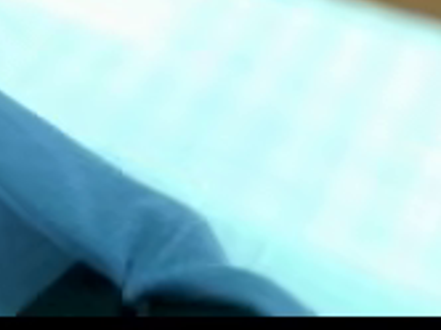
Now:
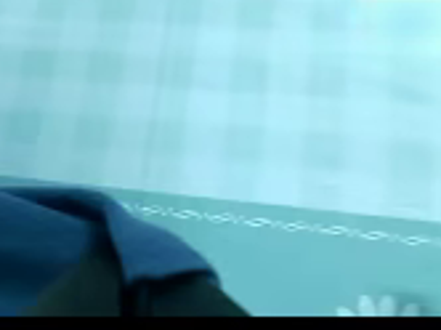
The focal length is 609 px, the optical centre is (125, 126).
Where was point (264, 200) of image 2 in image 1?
[377, 263]
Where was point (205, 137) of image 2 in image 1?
[340, 188]
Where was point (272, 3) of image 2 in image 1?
[439, 97]
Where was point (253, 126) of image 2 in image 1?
[388, 195]
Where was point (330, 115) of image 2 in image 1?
out of view
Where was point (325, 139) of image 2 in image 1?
out of view
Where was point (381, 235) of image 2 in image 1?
out of view
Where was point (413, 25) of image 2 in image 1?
out of view
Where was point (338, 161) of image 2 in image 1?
out of view
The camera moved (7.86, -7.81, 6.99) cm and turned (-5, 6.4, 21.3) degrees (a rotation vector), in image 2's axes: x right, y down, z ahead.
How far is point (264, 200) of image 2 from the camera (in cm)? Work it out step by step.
Match in image 1: (377, 263)
Lens distortion: small
Corrected for the turn = (377, 263) rotated by (5, -6.4, -21.3) degrees = (321, 122)
Shift in y = 122 - 200 = -78 px
Pixels from centre = 122 - 126 = -4 px
Depth = (focal length * move down - pixels from centre * move ahead) / shift = (609 * (-7.81) - (-4) * 6.99) / (-78) = (-4756.29 - (-27.96)) / (-78) = -4728.33 / (-78) = 60.6 cm
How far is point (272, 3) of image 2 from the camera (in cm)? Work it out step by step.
Match in image 1: (439, 97)
Lens distortion: small
Corrected for the turn = (439, 97) rotated by (5, -6.4, -21.3) degrees = (323, -50)
Shift in y = -50 - 3 = -53 px
Pixels from centre = -50 - 126 = -176 px
Depth = (focal length * move down - pixels from centre * move ahead) / shift = (609 * (-7.81) - (-176) * 6.99) / (-53) = (-4756.29 - (-1230.24)) / (-53) = -3526.05 / (-53) = 66.5 cm
